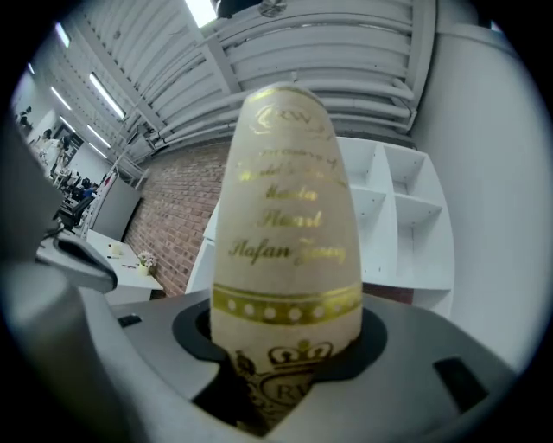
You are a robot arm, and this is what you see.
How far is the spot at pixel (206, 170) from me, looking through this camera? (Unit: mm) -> About 1243 mm
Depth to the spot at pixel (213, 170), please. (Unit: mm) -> About 1204 mm
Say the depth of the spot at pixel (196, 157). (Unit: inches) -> About 56.4 in
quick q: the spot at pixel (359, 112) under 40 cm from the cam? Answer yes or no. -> No
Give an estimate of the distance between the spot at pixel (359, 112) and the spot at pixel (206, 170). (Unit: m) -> About 1.575 m
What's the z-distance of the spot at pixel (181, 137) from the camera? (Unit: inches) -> About 60.5 in
